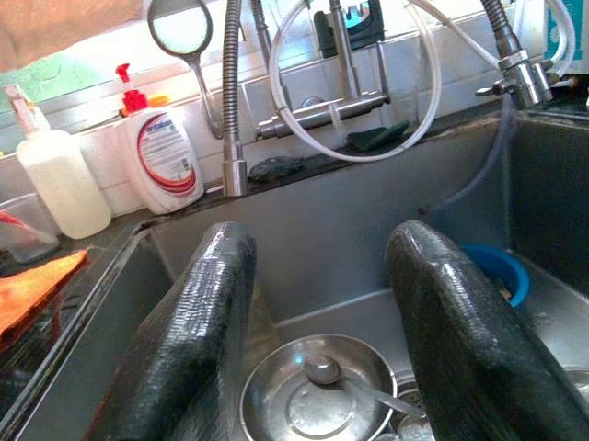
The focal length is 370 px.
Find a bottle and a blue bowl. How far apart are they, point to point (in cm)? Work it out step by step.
Bottle: at (50, 156), depth: about 45.5 cm
Blue bowl: at (500, 265), depth: about 48.8 cm
Gap in the image plane: about 60.1 cm
Depth gap = 48.8 - 45.5 = 3.3 cm
Straight-line distance = sqrt(gap in the image plane^2 + depth gap^2) = sqrt(60.1^2 + 3.3^2) = 60.2 cm
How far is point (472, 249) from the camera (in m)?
0.52
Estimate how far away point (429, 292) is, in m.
0.07
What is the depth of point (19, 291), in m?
0.37
